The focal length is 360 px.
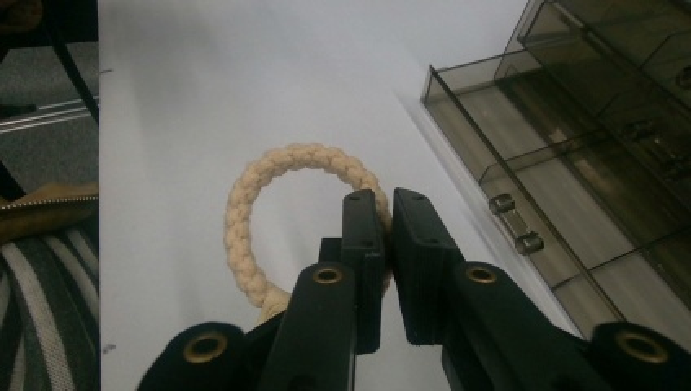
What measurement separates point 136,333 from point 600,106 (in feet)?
0.88

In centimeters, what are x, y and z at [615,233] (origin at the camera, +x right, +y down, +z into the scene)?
(15.4, 2.2, 20.1)

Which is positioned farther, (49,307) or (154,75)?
(154,75)

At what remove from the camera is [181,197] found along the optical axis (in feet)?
0.66

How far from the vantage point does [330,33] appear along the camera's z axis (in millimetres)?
297

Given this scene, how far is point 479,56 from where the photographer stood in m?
0.29

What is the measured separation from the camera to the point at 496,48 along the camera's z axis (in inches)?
11.92

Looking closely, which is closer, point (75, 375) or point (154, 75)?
point (75, 375)

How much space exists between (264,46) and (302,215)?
158mm

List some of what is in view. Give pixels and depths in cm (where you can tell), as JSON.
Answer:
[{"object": "striped garment", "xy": [41, 310], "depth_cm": 18.5}, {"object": "cream braided rope ring", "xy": [245, 202]}]

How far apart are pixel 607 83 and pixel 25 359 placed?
33.3cm

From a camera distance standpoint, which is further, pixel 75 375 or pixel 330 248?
pixel 75 375

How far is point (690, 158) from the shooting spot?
0.17 metres

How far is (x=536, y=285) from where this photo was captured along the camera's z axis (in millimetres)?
186

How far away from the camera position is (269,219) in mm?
197

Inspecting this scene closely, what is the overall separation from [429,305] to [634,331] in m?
0.03

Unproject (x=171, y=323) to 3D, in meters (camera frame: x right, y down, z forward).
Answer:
(-0.080, 0.060, 0.163)

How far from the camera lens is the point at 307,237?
19.3cm
